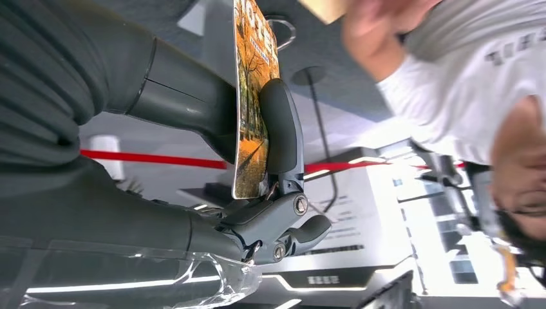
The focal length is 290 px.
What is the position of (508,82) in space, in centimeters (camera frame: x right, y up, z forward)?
(54.9, 16.6, 66.2)

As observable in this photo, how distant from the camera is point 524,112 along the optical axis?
2.150 feet

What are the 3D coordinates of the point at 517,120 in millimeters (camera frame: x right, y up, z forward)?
(569, 77, 661)

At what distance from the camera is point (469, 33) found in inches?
26.52

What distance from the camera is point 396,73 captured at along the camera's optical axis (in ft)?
2.21

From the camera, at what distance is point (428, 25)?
72.9 centimetres

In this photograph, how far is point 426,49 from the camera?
73.0cm

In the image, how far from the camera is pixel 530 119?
650mm

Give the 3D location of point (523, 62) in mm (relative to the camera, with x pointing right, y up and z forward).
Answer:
(577, 210, 655)

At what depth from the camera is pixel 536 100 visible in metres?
0.65

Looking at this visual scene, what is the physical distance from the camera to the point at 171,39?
71.59 inches

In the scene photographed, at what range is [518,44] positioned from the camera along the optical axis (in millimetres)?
655

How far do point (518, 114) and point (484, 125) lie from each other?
0.223 feet

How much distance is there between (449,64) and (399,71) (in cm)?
12.7
